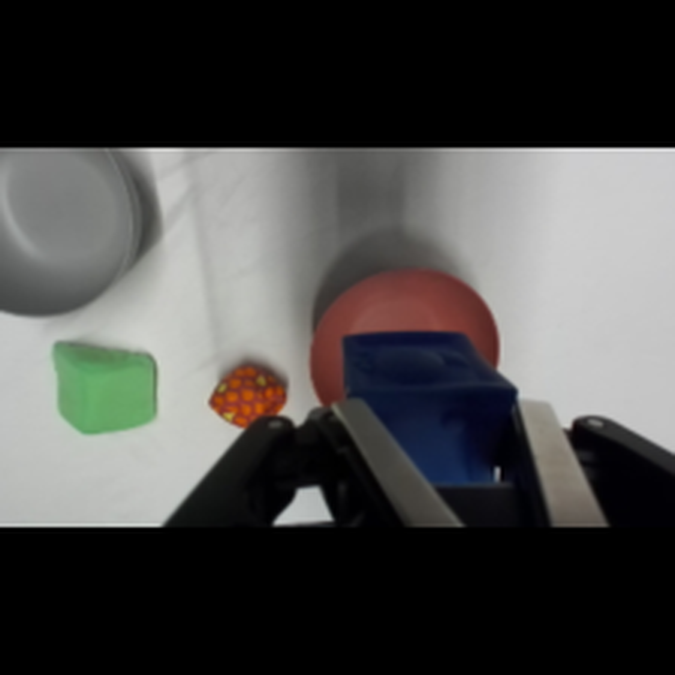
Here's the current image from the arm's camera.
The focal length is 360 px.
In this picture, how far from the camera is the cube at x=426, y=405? around 0.117 m
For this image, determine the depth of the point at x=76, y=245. around 0.343 m
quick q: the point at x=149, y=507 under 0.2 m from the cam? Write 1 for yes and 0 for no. 0
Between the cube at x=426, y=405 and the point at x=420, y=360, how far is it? around 0.023 m
